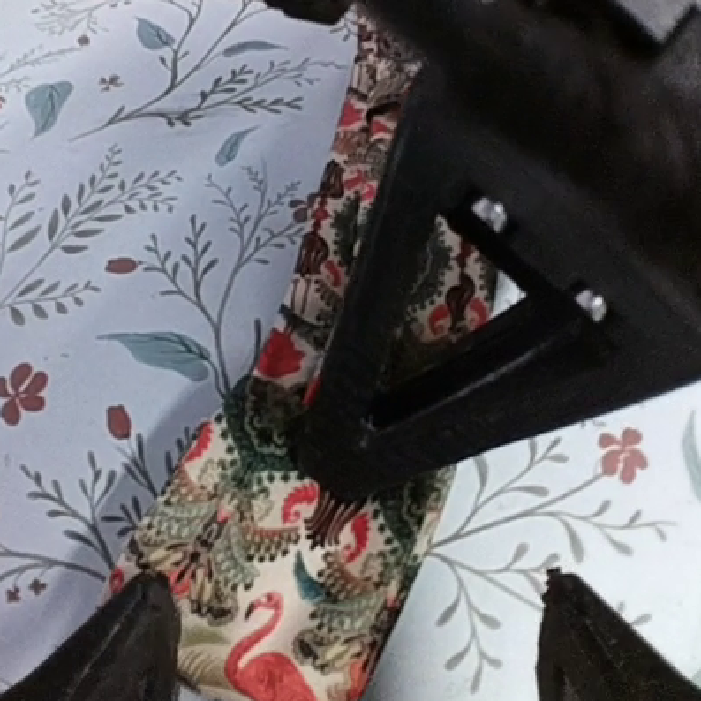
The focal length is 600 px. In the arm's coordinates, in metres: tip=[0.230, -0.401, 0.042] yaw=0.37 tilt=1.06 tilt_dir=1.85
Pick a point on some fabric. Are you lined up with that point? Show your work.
Fabric: at (290, 576)
Spot straight below the gripper: (344, 614)
Gap right in the image ≈ -0.010 m
Gap up in the image ≈ 0.006 m
Image right, in the arm's axes = (cos(yaw), sin(yaw)) = (cos(0.37), sin(0.37)) = (0.932, 0.362)
Image up, in the arm's axes = (-sin(yaw), cos(yaw)) = (-0.362, 0.932)
Move = gap right · image right + gap up · image up = -0.010 · (0.932, 0.362) + 0.006 · (-0.362, 0.932) = (-0.011, 0.002) m
Goal = tip + move = (0.230, -0.401) + (-0.011, 0.002) = (0.219, -0.399) m
Distance to move = √((-0.011)² + 0.002²) = 0.011 m
Lined up (within 0.02 m)? 0.011 < 0.02, so yes
